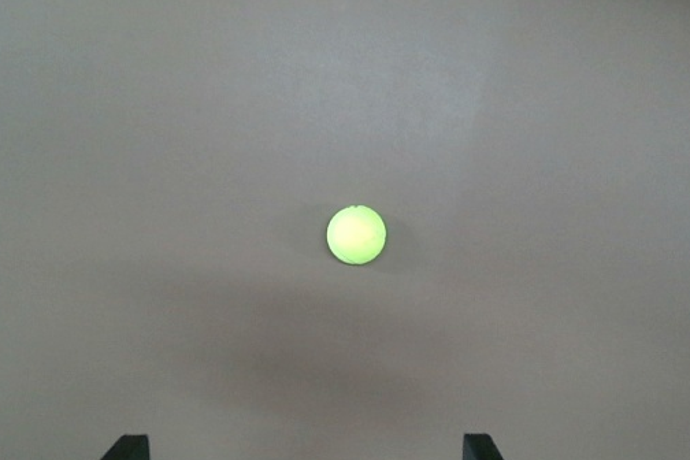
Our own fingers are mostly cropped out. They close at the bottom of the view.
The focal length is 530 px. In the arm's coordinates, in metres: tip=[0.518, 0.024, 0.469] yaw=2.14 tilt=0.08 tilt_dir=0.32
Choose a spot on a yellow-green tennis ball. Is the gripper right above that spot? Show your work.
Yellow-green tennis ball: pixel (358, 230)
Spot straight below the gripper: (340, 237)
Offset right in the image ≈ 0.019 m
Offset up in the image ≈ 0.008 m
Image right, in the arm's axes = (cos(yaw), sin(yaw)) = (cos(2.14), sin(2.14)) = (-0.539, 0.842)
Image up, in the arm's axes = (-sin(yaw), cos(yaw)) = (-0.842, -0.539)
Move = offset right × image right + offset up × image up = 0.019 × (-0.539, 0.842) + 0.008 × (-0.842, -0.539) = (-0.017, 0.012) m
Goal = tip + move = (0.518, 0.024) + (-0.017, 0.012) = (0.501, 0.036) m
Length of the move = √((-0.017)² + 0.012²) = 0.021 m
Lined up (within 0.02 m)? 0.021 ≥ 0.02, so no
